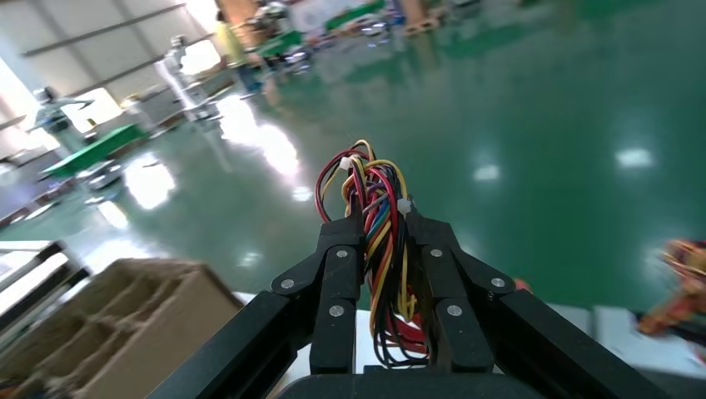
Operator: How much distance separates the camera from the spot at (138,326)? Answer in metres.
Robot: About 0.487 m.
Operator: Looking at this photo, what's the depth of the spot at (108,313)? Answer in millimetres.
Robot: About 557 mm.
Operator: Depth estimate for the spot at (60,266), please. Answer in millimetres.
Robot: About 1115 mm.
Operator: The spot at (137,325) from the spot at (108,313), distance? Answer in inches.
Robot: About 4.3 in.
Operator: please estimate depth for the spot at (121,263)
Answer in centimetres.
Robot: About 65.1 cm.
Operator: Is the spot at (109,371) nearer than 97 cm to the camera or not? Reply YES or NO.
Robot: YES.
